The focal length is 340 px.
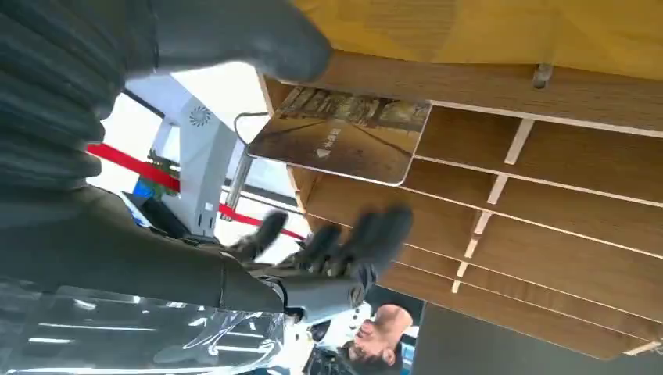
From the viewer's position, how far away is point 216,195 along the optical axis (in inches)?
56.19

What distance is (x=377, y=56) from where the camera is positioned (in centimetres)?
13.1

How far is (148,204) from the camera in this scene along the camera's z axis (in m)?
1.296

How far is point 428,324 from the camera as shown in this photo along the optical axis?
28.1 centimetres

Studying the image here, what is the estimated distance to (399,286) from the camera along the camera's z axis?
23.8 centimetres

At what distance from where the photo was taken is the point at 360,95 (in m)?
0.128

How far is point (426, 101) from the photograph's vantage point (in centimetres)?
11.7

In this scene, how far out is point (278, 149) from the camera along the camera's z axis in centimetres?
11.3
